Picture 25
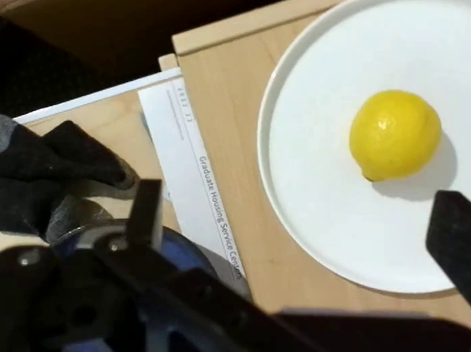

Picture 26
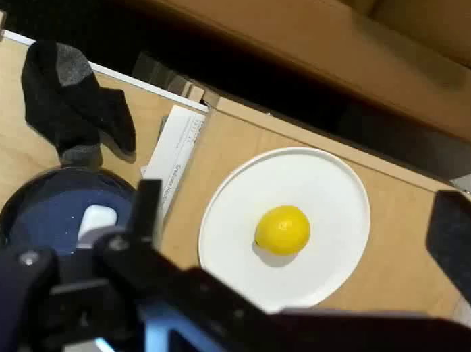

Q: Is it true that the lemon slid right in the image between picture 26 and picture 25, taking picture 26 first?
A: yes
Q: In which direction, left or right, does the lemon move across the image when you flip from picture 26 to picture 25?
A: right
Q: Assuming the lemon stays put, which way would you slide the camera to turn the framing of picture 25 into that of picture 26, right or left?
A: right
